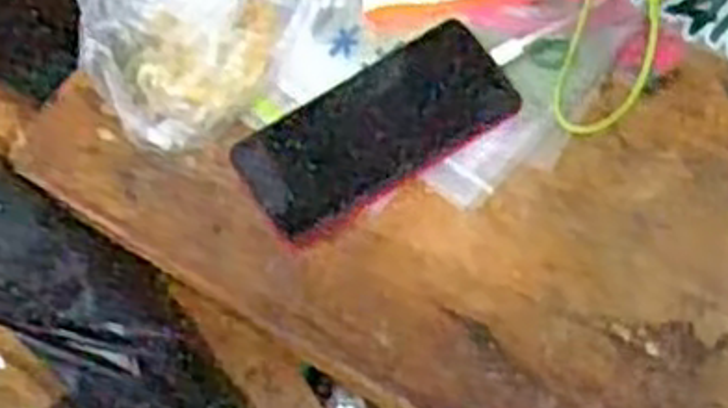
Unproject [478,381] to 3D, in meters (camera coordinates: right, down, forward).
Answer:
(0.057, 0.088, 0.648)

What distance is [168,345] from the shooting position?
0.805 meters

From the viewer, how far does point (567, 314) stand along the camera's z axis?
0.668 m

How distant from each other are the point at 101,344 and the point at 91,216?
0.245 feet

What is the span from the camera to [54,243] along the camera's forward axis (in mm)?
773

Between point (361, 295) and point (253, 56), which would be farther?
point (253, 56)

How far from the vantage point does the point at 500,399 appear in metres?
0.643

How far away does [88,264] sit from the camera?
0.777m

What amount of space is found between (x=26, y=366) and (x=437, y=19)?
1.003 ft

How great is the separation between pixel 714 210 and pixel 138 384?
0.350 metres

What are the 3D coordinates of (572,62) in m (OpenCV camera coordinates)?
(0.119, -0.082, 0.739)

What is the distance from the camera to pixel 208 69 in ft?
2.477

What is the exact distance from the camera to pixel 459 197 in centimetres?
71.3

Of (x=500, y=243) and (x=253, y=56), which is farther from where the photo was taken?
(x=253, y=56)

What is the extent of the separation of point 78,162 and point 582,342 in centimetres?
32.6

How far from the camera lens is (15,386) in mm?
751

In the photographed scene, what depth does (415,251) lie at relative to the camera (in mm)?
700

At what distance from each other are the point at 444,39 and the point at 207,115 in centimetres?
14.8

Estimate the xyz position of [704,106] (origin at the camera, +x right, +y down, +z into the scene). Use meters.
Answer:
(0.193, -0.056, 0.723)

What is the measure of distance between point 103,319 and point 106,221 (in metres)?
0.059
